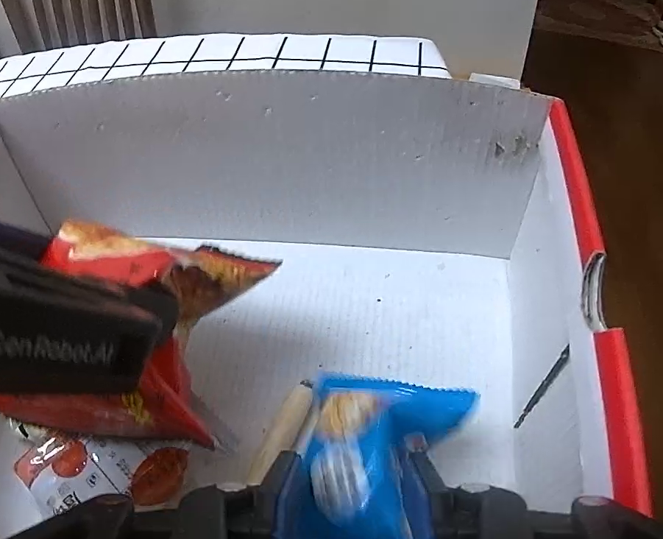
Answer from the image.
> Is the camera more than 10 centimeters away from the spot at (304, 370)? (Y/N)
Y
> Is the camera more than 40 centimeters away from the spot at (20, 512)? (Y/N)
N
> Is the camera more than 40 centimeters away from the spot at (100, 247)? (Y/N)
N
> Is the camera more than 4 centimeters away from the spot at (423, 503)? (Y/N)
Y
